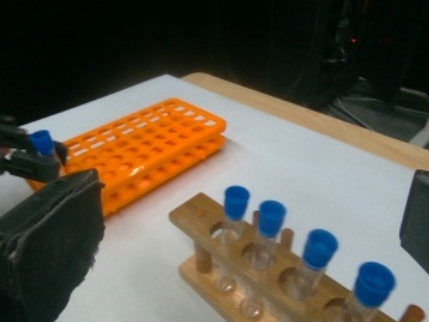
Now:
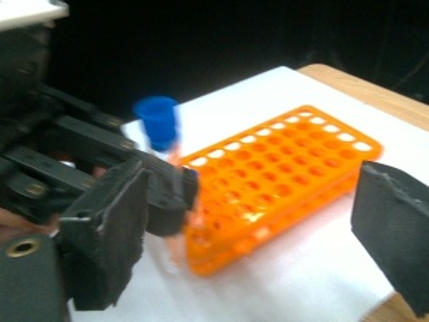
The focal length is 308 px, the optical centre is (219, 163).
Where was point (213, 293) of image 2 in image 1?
hidden
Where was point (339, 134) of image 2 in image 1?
[194, 117]
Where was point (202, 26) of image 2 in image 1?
[101, 45]
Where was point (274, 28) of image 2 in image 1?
[174, 49]
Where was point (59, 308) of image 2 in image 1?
on the gripper
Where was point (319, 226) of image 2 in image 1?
[179, 187]
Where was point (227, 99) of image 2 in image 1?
[114, 102]
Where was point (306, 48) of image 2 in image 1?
[206, 67]
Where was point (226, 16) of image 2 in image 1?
[125, 36]
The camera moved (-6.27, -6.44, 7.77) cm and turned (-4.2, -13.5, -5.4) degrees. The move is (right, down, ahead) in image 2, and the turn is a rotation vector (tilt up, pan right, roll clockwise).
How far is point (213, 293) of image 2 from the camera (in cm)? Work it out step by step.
Match in image 1: hidden, so can't triangulate
Depth: about 27.4 cm
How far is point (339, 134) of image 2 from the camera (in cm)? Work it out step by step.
Match in image 1: (194, 117)
Lens distortion: small
Corrected for the turn = (194, 117) rotated by (4.2, 13.5, 5.4) degrees = (273, 94)
Shift in x = 273 - 339 = -66 px
Pixels from centre = 273 - 219 = 54 px
Depth = (focal length * move right - pixels from centre * move ahead) / shift = (308 * (-6.27) - 54 * 7.77) / (-66) = (-1931.16 - 419.58) / (-66) = -2350.74 / (-66) = 35.6 cm
